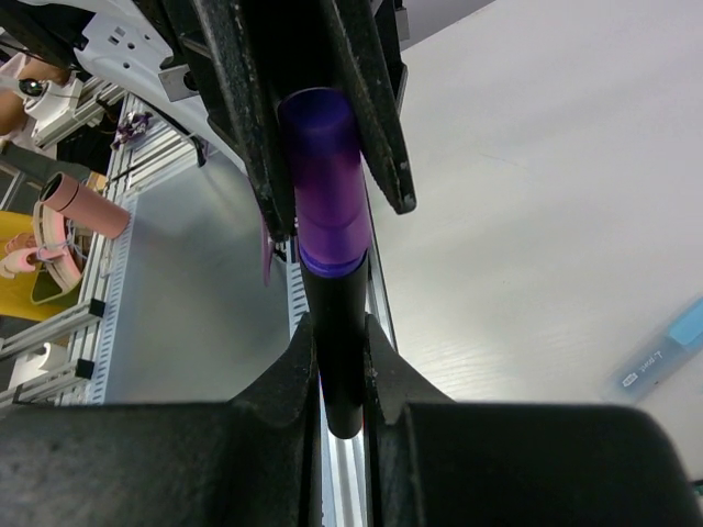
Between the purple cap at pixel (321, 165) and the light-blue highlighter at pixel (662, 351), what's the distance? The distance from the purple cap at pixel (321, 165) to the light-blue highlighter at pixel (662, 351) is 36.7 centimetres.
In terms of distance from the camera, does the black marker at pixel (342, 329) exceed the spot at pixel (391, 108)? yep
How far back from the lens is the light-blue highlighter at pixel (662, 351)? The estimated depth of the light-blue highlighter at pixel (662, 351) from the camera is 33.1 centimetres.
Depth estimate for the purple cap at pixel (321, 165), please. Seen from the camera, the purple cap at pixel (321, 165) lies at a depth of 7.5 centimetres.
Tell me the distance from the camera to the spot at pixel (181, 281). By my estimate, the spot at pixel (181, 281) is 67.2 centimetres from the camera.
How far is the black marker at pixel (342, 329) to the spot at pixel (250, 266)? From the black marker at pixel (342, 329) to the spot at pixel (250, 266) it is 51.6 centimetres.
Find the depth of the spot at pixel (650, 261). The spot at pixel (650, 261) is at a depth of 37.3 centimetres.
What's the depth of the spot at pixel (297, 294) in this frame? Looking through the camera, the spot at pixel (297, 294) is about 54.8 centimetres away.
